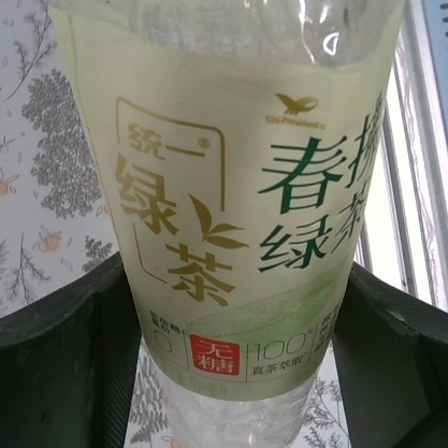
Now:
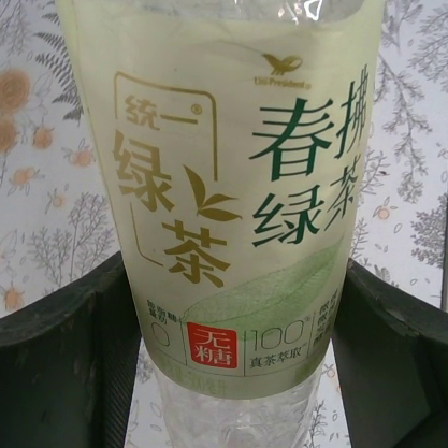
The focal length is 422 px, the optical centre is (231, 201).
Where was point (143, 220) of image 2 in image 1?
moved
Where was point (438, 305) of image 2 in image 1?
hidden
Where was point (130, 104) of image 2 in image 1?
moved
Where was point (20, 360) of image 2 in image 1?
on the gripper
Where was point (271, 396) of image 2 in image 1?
moved
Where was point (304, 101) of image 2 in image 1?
moved
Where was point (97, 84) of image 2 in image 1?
moved
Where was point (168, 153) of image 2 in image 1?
moved
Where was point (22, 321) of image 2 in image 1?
on the gripper
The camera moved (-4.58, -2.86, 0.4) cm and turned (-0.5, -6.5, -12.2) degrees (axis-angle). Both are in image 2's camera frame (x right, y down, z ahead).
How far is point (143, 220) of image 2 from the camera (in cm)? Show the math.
Match in image 1: it moved, so can't triangulate
Estimated depth ≈ 8.2 cm
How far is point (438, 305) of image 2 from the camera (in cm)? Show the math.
Match in image 1: hidden, so can't triangulate
Estimated depth ≈ 30.0 cm
